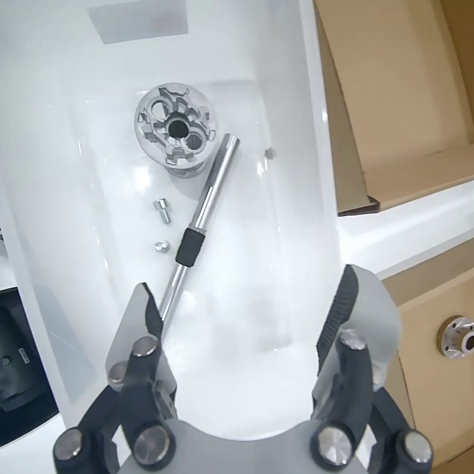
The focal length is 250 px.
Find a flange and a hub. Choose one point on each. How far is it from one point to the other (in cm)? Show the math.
Flange: pixel (456, 338), depth ~ 29.7 cm
Hub: pixel (174, 130), depth ~ 17.8 cm
Difference across the image ~ 36.8 cm
Depth difference = 29.7 - 17.8 = 11.9 cm
Distance = sqrt(difference across the image**2 + depth difference**2) = sqrt(36.8**2 + 11.9**2) = 38.7 cm
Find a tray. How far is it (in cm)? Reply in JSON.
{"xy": [37, 167], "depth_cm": 20.7}
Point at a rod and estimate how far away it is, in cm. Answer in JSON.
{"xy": [206, 202], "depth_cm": 23.7}
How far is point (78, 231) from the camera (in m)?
0.223
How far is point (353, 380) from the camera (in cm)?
7.1
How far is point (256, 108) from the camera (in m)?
0.236
